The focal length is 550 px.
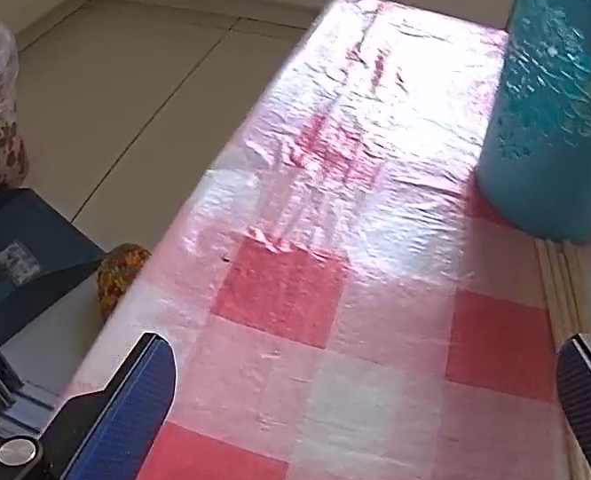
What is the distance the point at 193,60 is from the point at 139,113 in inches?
8.94

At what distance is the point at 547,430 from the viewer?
21.8 cm

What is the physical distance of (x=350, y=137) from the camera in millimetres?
351

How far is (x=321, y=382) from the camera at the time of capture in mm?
231

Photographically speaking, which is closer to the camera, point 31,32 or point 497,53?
point 497,53

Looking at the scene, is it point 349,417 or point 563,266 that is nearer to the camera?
point 349,417

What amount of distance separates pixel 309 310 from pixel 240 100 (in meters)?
0.943

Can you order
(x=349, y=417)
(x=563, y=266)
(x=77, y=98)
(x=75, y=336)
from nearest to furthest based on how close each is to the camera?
(x=349, y=417) < (x=563, y=266) < (x=75, y=336) < (x=77, y=98)

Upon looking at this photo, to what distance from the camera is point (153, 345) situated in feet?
0.360

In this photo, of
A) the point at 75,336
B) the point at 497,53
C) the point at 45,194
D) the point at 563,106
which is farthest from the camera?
the point at 45,194

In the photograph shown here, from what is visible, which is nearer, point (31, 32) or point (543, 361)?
point (543, 361)

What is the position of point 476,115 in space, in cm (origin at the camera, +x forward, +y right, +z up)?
(38.6, 13.5, 9.3)

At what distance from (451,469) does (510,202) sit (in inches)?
6.60

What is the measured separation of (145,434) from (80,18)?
1522 mm

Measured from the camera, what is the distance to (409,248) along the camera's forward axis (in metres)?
0.291

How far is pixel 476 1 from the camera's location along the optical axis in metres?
1.154

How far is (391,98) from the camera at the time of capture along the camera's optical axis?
0.387 m

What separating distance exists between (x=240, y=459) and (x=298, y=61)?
29.8cm

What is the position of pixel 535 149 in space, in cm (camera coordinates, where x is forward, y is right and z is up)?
(27.1, 12.9, 4.8)

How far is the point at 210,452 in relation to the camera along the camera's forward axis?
0.202 meters

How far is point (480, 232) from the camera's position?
304 mm

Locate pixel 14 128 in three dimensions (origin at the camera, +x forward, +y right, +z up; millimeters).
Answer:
(839, -488, 179)

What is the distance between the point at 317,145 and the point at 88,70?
40.67 inches
